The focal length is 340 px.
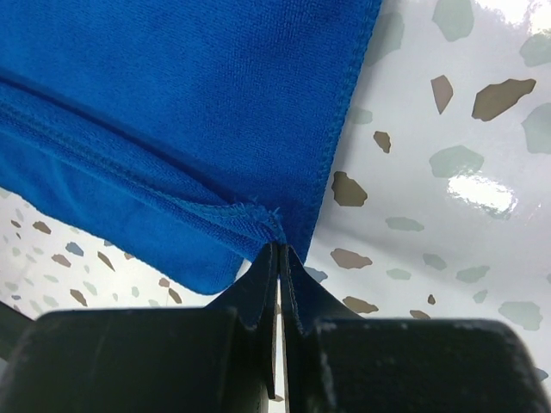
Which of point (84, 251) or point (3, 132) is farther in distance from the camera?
point (84, 251)

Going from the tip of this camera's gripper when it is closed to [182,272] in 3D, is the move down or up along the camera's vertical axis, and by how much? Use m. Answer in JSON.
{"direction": "down", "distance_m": 0.022}

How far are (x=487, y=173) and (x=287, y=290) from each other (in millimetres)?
99

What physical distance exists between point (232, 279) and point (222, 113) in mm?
100

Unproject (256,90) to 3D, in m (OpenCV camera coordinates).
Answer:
(-0.011, -0.054, 0.150)

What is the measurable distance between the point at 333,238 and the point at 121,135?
5.04 inches

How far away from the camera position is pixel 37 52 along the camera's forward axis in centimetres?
17.9

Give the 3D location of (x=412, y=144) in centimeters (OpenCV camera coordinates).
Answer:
(5.4, -2.8, 14.0)

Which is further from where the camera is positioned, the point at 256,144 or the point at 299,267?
the point at 256,144

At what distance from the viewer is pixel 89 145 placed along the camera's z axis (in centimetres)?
18.7

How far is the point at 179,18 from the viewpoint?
14.6 cm

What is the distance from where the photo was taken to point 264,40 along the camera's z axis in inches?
5.46

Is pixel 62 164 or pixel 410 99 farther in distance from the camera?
pixel 62 164

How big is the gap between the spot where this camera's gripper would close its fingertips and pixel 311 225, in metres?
0.025

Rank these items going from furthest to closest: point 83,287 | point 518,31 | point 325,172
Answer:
point 83,287
point 325,172
point 518,31

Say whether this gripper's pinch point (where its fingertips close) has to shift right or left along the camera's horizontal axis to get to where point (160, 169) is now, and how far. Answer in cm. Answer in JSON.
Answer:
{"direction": "left", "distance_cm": 6.3}

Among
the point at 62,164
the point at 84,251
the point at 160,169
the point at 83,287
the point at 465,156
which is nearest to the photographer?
the point at 465,156

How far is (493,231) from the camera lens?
14.4cm

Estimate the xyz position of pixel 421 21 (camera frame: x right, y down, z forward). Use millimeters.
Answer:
(50, -68, 120)

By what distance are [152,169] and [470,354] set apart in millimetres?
176

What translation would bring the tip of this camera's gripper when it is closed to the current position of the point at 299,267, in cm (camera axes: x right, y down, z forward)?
(0.7, 0.0, -3.7)

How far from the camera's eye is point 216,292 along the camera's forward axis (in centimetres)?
21.7

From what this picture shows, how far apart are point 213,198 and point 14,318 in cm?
33.1

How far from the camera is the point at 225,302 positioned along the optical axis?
83 mm

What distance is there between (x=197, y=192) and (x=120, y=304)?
0.514 feet

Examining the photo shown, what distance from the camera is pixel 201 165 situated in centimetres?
17.6

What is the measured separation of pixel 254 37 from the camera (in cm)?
13.9
